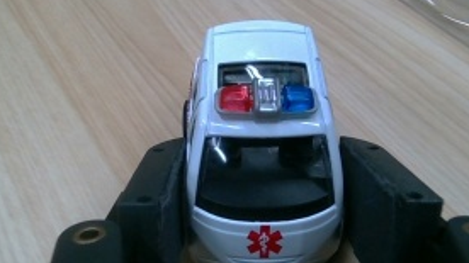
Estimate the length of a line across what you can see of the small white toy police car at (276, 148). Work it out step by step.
True size ≈ 3.4 cm
Edges: (187, 153), (337, 145)
Size in the image = √((337 − 187)² + (153 − 145)²) = 150 px
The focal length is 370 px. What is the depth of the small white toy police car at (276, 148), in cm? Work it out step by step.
Depth = focal length × true size / size in the image = 370 × 3.4 / 150 = 8.4 cm
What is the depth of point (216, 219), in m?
0.08
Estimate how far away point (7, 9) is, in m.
0.16
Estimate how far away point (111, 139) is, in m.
0.12
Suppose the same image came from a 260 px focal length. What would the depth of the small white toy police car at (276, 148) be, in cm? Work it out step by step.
Depth = focal length × true size / size in the image = 260 × 3.4 / 150 = 5.9 cm
